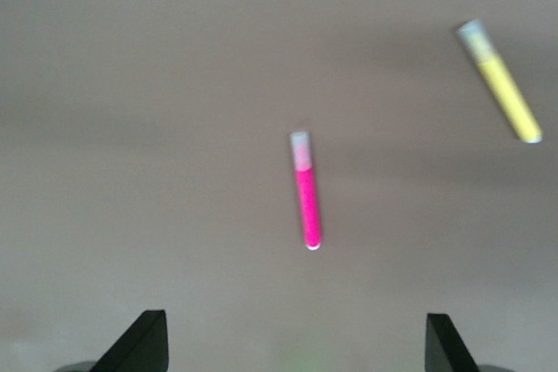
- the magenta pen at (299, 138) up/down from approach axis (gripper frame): up by 5.4 centimetres
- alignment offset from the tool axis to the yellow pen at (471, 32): right by 13.2 centimetres, up by 14.6 centimetres
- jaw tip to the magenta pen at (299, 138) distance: 26.2 centimetres
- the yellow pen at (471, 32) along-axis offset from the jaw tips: 22.0 centimetres
